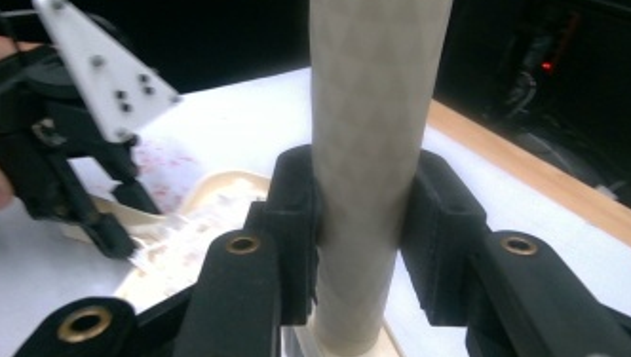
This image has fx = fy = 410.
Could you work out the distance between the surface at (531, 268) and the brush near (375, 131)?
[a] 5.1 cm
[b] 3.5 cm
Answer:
[b]
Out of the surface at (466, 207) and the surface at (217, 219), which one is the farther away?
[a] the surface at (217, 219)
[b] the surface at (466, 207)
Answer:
[a]
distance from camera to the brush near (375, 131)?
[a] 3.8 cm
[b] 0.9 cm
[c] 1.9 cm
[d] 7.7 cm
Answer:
[d]
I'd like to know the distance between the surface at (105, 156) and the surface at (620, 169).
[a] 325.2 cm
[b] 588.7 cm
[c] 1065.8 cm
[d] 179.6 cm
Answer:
[d]
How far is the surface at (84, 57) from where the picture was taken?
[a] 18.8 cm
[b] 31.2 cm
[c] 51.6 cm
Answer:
[a]
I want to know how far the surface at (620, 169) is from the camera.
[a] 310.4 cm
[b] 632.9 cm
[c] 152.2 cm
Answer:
[c]
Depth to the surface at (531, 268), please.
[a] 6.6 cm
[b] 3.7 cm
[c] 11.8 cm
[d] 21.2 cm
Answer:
[a]
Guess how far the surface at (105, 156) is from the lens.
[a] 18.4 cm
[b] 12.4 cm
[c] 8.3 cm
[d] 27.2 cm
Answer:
[d]
